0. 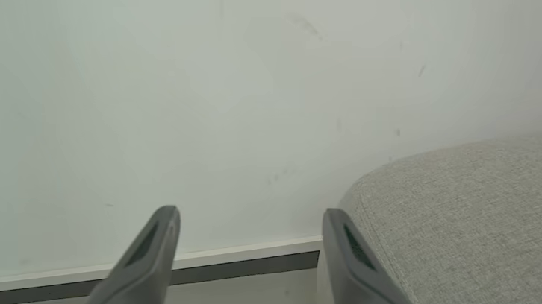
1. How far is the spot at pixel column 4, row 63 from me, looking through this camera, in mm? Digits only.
508
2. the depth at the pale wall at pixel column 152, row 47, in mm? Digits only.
513
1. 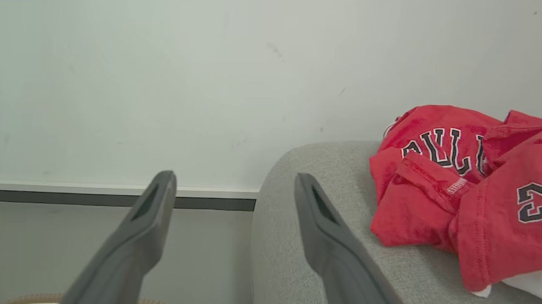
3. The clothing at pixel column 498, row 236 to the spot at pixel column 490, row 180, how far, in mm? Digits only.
60
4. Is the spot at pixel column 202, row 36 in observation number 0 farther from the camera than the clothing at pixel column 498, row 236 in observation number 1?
yep
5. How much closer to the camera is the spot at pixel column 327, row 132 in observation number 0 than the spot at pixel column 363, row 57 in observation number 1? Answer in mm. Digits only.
92
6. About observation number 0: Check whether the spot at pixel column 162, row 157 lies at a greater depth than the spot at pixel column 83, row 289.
nope
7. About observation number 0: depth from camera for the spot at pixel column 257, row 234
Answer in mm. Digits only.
656
